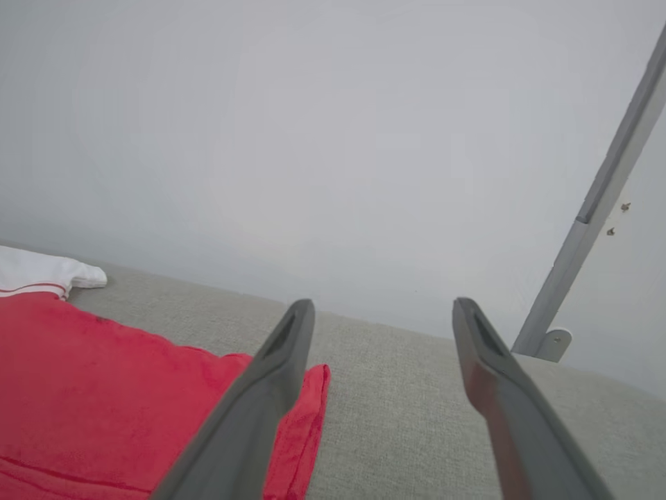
1. What distance is the pale grey wall @ column 279, row 139 from the camera at? Roughly is fine. Tell me briefly.
18 inches.
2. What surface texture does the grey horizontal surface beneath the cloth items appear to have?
A speckled, fabric-like texture
3. the depth at the slanting grey metal bar @ column 616, row 173? Roughly is fine. Tell me briefly.
I'd estimate 15 inches.
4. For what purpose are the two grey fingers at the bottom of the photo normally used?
Gripping and picking up objects
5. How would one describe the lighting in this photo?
The lighting is soft and fairly even, without harsh shadows.
